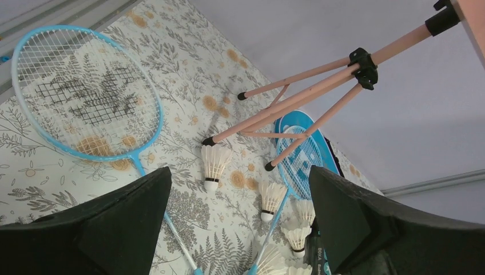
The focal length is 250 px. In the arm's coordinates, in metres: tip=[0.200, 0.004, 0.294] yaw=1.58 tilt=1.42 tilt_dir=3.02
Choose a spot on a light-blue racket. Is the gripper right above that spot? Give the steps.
Light-blue racket: at (90, 103)
Going straight down, the gripper lands at: (109, 227)
Gap right in the picture ≈ -0.074 m
Gap up in the picture ≈ 0.180 m
Picture right, in the arm's axes = (cos(yaw), sin(yaw)) = (cos(1.58), sin(1.58)) = (-0.009, 1.000)
Picture up, in the arm's axes = (-sin(yaw), cos(yaw)) = (-1.000, -0.009)
Move = gap right · picture right + gap up · picture up = -0.074 · (-0.009, 1.000) + 0.180 · (-1.000, -0.009) = (-0.179, -0.076) m
Goal = tip + move = (0.200, 0.004) + (-0.179, -0.076) = (0.021, -0.072) m
Distance to move = √((-0.179)² + (-0.076)²) = 0.194 m
Lined up (within 0.02 m)? 0.194 ≥ 0.02, so no
